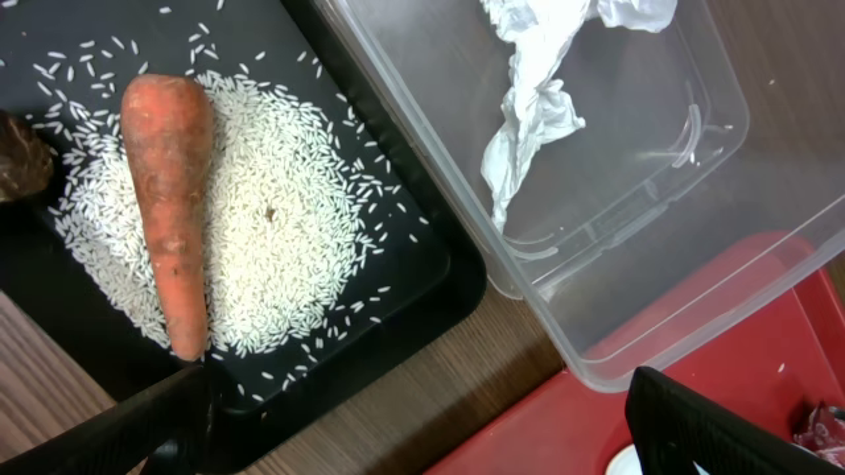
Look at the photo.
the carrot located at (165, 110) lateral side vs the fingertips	Left
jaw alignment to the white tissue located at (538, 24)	Right: 0.055 m and up: 0.074 m
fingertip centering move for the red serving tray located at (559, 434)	Right: 0.094 m and down: 0.179 m
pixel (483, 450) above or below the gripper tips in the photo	Below
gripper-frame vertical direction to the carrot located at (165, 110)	Up
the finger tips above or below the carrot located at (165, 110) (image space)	Below
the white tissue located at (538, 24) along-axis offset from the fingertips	0.157 m
